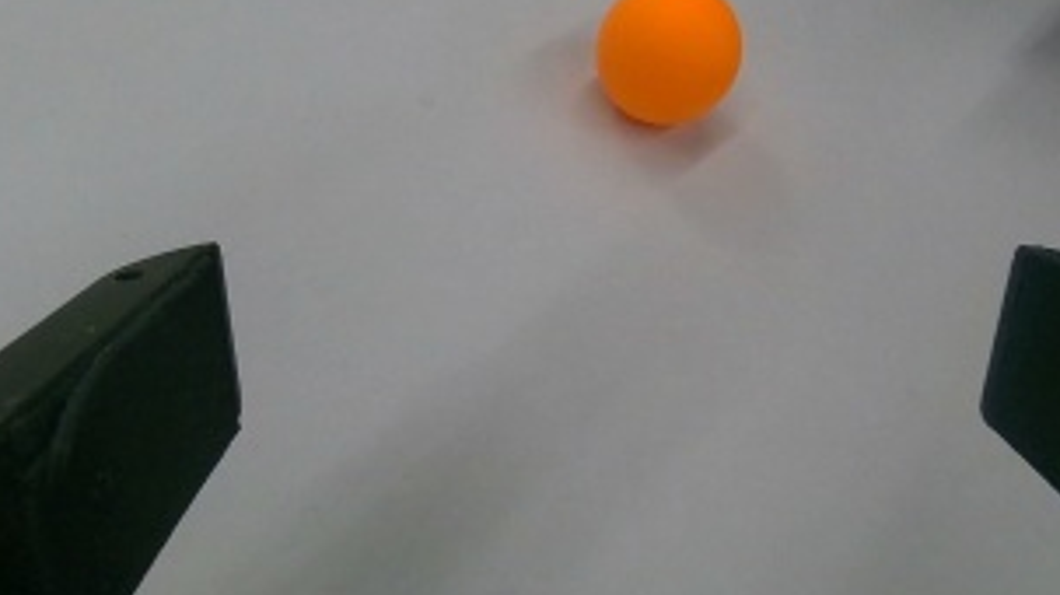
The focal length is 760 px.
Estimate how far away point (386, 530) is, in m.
0.146
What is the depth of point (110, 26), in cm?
20.8
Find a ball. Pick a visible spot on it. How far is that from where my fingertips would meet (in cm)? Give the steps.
Where the fingertips would meet: at (597, 302), depth ~ 11.2 cm
Ball: at (669, 50), depth ~ 19.7 cm
Forward = object depth - fingertip depth = 19.7 - 11.2 = 8.5 cm
Right of the fingertips ~ 2.7 cm
Down from the fingertips ~ -6.1 cm
Total distance = sqrt(forward**2 + right**2 + down**2) = sqrt(8.5**2 + 2.7**2 + (-6.1)**2) = 10.8 cm
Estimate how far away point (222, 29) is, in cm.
21.4
